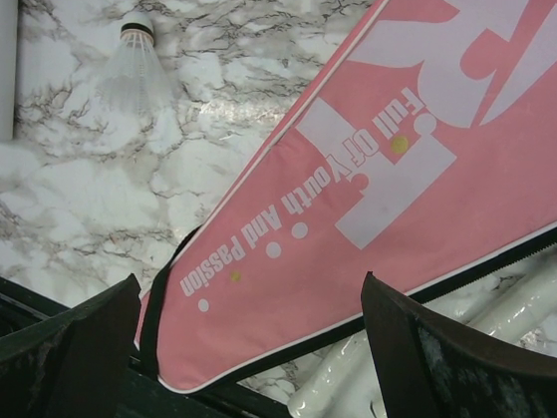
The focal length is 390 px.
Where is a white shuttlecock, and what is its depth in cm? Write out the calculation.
Position in the image: (134, 87)
Endpoints: (102, 74), (157, 58)
Apparent size = sqrt((157 - 102)^2 + (74 - 58)^2) = 57 px
True size: about 4.6 cm
Distance from the camera = focal length * true size / apparent size = 390 * 4.6 / 57 = 31.5 cm
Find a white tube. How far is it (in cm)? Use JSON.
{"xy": [310, 402], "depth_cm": 30.1}
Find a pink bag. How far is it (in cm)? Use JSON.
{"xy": [423, 167], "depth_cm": 24.3}
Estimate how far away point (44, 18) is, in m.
0.384
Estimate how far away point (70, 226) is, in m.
0.405
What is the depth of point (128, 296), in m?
0.136
